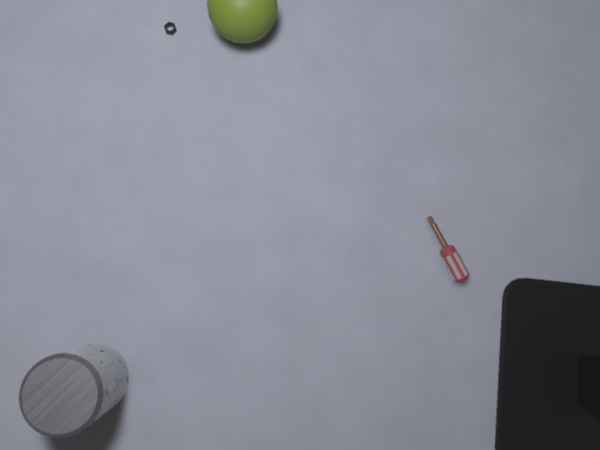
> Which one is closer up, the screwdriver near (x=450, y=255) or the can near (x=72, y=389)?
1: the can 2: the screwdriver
1
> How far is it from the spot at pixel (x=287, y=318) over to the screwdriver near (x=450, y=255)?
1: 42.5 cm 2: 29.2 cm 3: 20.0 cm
3
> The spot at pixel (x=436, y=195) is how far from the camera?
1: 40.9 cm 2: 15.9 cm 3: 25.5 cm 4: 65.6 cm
4
